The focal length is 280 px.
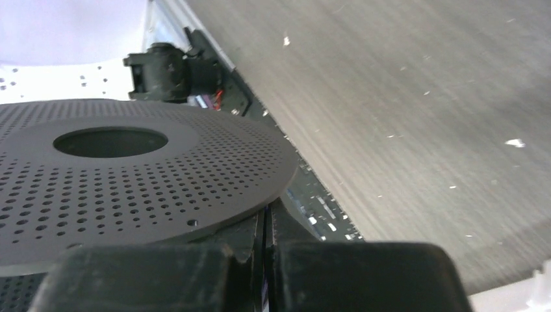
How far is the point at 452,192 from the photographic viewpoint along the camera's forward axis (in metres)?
0.274

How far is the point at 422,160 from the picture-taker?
0.289 m

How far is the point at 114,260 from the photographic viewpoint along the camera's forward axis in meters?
0.033

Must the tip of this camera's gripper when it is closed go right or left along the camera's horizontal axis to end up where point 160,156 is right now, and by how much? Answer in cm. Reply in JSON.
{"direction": "left", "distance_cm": 4.8}

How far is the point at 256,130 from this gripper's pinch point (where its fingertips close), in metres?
0.048

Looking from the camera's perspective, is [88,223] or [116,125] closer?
[88,223]

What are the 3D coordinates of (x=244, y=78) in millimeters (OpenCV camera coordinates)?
(-45, -133, 461)

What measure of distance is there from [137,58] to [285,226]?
15.34 inches

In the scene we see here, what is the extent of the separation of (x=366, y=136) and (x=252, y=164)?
0.232m

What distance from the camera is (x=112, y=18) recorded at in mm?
632

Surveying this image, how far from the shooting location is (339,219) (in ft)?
1.248

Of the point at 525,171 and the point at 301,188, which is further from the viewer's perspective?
the point at 301,188

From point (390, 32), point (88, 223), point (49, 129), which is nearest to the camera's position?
point (88, 223)

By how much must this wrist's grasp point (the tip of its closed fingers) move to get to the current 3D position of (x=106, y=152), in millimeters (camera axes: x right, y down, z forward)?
(-86, -22, 0)

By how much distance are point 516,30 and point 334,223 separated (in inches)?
10.85

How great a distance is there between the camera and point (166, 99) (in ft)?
1.351

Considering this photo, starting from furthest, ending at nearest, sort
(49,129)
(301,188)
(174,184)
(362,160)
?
(301,188)
(362,160)
(49,129)
(174,184)

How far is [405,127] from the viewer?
295 millimetres

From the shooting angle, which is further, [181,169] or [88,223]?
[181,169]

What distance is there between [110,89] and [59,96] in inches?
2.75

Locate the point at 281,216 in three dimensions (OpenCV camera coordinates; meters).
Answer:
(0.003, 0.020, 0.101)

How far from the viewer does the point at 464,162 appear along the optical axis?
0.262 m

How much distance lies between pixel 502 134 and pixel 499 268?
0.126 meters

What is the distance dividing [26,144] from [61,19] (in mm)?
629

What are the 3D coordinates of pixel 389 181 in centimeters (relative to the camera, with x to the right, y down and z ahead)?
(13.4, 2.4, 31.9)

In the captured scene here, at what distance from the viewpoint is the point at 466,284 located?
282 mm

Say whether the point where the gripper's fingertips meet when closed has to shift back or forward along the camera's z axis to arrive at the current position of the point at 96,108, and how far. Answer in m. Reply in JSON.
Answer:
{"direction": "forward", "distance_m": 0.023}
